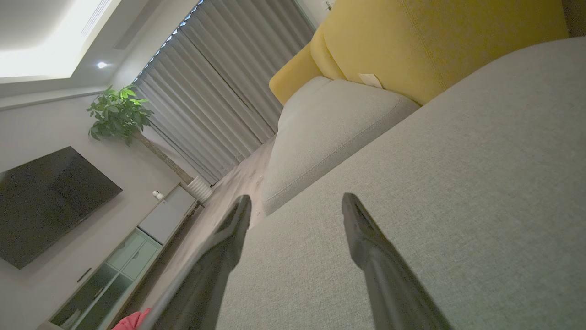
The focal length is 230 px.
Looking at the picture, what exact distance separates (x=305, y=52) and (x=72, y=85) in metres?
3.145

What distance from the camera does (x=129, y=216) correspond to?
8.597ft

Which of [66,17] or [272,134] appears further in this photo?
[272,134]

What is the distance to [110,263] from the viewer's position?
6.132 feet

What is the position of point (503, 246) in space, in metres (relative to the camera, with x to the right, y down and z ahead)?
(0.159, 0.048, 0.165)

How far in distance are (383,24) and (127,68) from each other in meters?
4.178

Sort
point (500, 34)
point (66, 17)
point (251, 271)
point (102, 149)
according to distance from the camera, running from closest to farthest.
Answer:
point (251, 271) < point (500, 34) < point (66, 17) < point (102, 149)

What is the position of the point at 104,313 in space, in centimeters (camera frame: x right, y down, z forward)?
(-150.8, 103.5, 172.5)

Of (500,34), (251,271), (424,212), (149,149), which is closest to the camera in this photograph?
(424,212)

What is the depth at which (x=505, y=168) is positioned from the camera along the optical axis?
0.206 m

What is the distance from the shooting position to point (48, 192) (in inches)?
77.99

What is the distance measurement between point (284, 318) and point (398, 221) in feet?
0.536

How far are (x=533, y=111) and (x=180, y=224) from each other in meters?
2.988

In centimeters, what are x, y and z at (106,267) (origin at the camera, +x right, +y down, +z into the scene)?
(-157.2, 70.9, 184.9)

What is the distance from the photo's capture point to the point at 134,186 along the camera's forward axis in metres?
2.913

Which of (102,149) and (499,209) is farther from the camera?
(102,149)

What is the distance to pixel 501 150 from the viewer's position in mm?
223

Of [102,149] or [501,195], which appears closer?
[501,195]

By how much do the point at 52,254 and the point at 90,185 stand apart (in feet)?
2.604

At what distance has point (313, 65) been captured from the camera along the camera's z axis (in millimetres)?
2577

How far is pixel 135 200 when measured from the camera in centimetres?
280.8

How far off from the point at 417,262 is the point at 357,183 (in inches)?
6.51

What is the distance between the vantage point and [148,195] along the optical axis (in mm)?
3014
